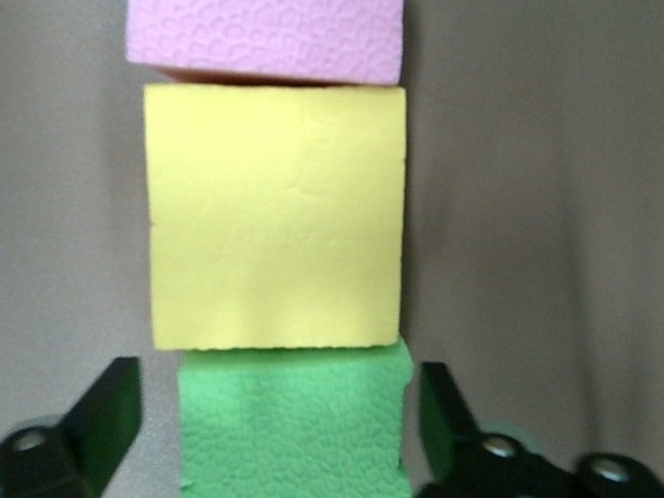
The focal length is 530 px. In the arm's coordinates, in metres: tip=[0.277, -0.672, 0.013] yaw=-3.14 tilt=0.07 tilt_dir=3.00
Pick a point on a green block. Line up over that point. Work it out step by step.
Green block: at (290, 436)
Spot straight below the gripper: (280, 395)
Error right in the picture ≈ 0.003 m
Error up in the picture ≈ 0.006 m (measured parallel to the ground, though from here the point appears below the landing spot)
Picture right, in the arm's axes = (cos(yaw), sin(yaw)) = (cos(-3.14), sin(-3.14)) = (-1.000, -0.002)
Picture up, in the arm's axes = (-sin(yaw), cos(yaw)) = (0.002, -1.000)
Move = error right × picture right + error up × picture up = 0.003 × (-1.000, -0.002) + 0.006 × (0.002, -1.000) = (-0.003, -0.006) m
New position = tip + move = (0.277, -0.672) + (-0.003, -0.006) = (0.274, -0.678) m
Distance to move = √((-0.003)² + (-0.006)²) = 0.007 m
Lined up before moving (within 0.02 m)? 0.007 < 0.02, so yes
